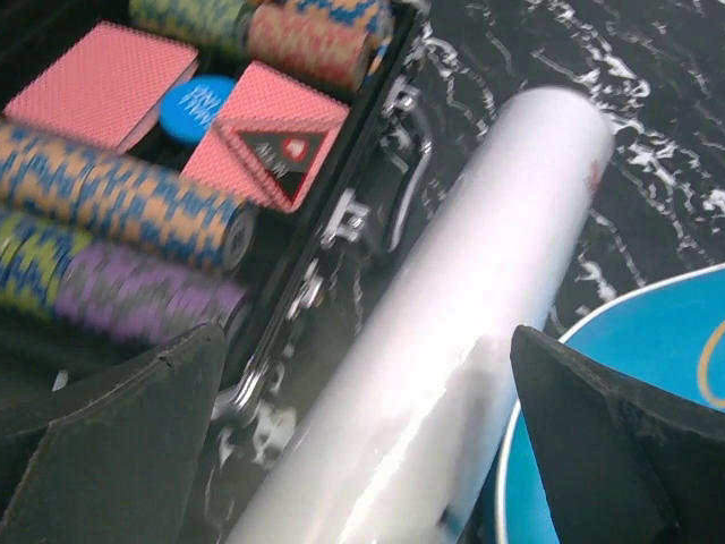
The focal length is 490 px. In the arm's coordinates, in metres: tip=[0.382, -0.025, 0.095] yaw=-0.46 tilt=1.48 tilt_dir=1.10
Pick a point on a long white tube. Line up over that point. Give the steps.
Long white tube: at (377, 476)
Where the gripper would land: (359, 368)
Gap right in the image ≈ 0.006 m
Gap up in the image ≈ -0.035 m
Image right, in the arm's axes = (cos(yaw), sin(yaw)) = (cos(-0.46), sin(-0.46)) = (0.896, -0.444)
Image up, in the arm's axes = (-sin(yaw), cos(yaw)) = (0.444, 0.896)
Move = gap right × image right + gap up × image up = 0.006 × (0.896, -0.444) + (-0.035) × (0.444, 0.896) = (-0.010, -0.034) m
New position = tip + move = (0.382, -0.025) + (-0.010, -0.034) = (0.372, -0.059) m
Distance to move = √((-0.010)² + (-0.034)²) = 0.035 m
Lined up before the move (within 0.02 m)? 0.035 ≥ 0.02, so no
